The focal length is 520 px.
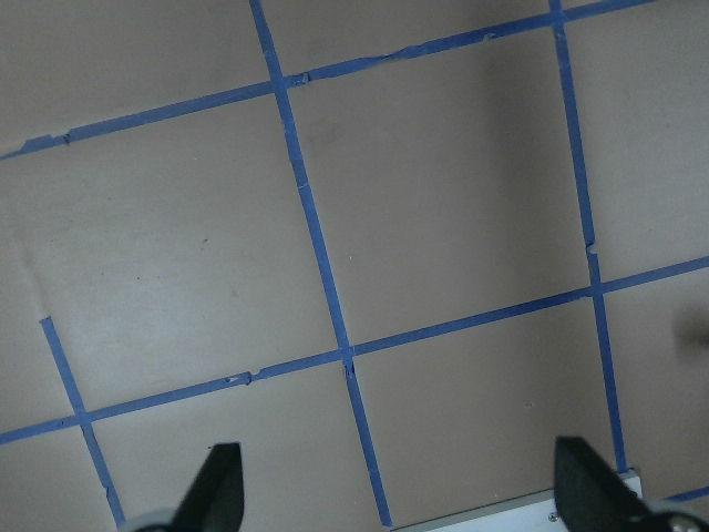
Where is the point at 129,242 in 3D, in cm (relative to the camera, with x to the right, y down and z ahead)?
(-19.5, -2.1, 44.2)

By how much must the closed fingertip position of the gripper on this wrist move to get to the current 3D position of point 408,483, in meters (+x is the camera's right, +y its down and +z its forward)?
(0.038, 0.155, 0.343)

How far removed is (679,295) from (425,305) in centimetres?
24.0

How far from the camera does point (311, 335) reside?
468 mm

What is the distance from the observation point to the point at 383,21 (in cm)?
42.0

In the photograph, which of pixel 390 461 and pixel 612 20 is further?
pixel 390 461

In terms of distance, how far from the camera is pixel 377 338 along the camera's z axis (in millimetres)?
472

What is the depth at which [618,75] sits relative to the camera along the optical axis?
1.440 feet

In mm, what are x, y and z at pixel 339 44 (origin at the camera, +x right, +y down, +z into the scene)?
(-14, -181, 421)

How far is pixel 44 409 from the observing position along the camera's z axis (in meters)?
0.47

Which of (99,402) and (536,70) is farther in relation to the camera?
(99,402)

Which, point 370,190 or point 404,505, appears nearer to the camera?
point 370,190

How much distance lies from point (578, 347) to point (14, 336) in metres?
0.51

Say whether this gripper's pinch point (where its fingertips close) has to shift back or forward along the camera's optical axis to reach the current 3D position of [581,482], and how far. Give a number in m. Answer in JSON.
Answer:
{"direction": "back", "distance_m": 0.032}

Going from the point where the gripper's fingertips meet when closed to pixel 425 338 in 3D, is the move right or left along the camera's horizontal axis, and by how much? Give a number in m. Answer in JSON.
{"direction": "right", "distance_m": 0.052}

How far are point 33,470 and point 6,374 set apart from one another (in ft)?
0.32

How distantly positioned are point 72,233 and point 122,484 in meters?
0.24

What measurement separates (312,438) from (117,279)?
228 millimetres

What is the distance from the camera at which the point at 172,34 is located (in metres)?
0.41

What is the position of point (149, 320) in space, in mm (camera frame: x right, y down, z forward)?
(-184, 49, 456)

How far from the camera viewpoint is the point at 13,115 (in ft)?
1.37

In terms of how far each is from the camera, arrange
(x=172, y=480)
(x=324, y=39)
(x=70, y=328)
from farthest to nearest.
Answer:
(x=172, y=480)
(x=70, y=328)
(x=324, y=39)

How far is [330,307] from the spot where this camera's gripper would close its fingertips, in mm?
307

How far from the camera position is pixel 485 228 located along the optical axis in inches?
18.06

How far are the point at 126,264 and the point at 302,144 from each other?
0.18 metres

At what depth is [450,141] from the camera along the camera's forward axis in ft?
1.45

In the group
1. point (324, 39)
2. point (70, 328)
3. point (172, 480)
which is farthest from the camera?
point (172, 480)
